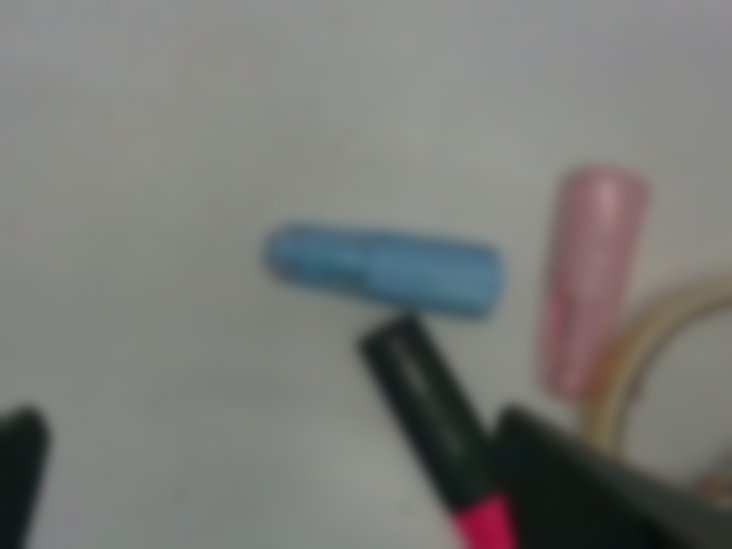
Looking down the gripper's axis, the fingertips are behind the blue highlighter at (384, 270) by 11.6 cm.
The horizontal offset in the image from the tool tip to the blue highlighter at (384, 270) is 3.8 cm right.
